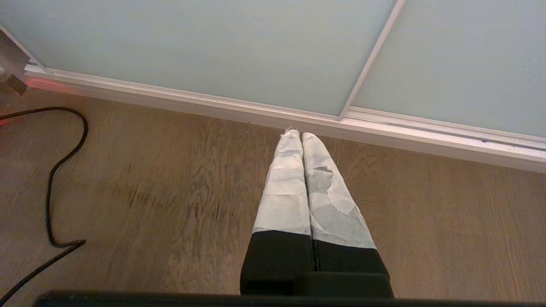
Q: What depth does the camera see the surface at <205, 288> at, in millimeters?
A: 644 millimeters
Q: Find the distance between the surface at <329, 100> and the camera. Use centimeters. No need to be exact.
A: 71 centimeters
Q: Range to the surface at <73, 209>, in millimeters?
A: 703 millimeters
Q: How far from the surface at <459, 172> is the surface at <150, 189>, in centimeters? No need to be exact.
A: 92 centimeters
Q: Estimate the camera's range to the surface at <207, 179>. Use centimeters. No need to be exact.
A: 76 centimeters
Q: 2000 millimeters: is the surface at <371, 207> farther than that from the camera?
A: Nope
